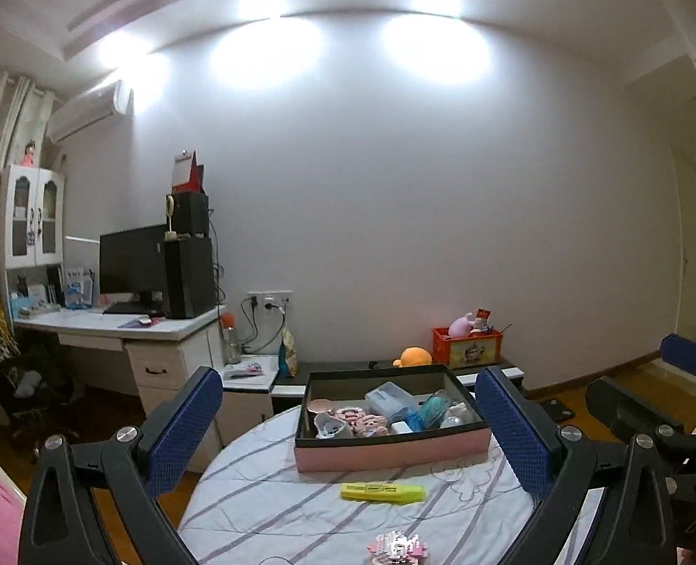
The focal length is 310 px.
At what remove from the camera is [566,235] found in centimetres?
155.5

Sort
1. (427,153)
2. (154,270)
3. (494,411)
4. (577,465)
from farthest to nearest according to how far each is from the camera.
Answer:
(427,153) → (154,270) → (494,411) → (577,465)

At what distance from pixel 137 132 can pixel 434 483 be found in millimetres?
2242

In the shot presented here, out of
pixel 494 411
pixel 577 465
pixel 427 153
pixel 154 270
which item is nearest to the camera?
pixel 577 465

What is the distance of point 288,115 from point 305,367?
1.356 meters

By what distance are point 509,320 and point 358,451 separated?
155.0 centimetres

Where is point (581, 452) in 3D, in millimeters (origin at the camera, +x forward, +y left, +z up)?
(51, -60, -44)

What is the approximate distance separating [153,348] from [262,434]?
862 millimetres

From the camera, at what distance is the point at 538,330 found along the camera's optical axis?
1613mm

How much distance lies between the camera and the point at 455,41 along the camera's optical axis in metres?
1.420

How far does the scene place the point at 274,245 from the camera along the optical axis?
5.048 ft

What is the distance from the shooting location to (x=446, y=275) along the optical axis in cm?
156.9

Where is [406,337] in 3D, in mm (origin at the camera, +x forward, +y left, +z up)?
(1599, -314, -297)

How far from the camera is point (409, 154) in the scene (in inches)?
59.06

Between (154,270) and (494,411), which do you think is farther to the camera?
(154,270)

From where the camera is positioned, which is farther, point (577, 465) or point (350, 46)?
point (350, 46)

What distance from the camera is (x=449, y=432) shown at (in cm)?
36.7

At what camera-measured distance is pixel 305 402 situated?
0.479 metres

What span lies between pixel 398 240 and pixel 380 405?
3.793 feet

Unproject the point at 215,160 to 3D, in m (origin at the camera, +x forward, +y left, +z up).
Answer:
(1.486, 0.731, 0.677)

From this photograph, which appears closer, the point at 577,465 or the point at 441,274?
the point at 577,465

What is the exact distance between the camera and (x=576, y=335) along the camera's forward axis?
162.2cm

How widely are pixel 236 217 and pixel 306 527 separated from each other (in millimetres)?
1507
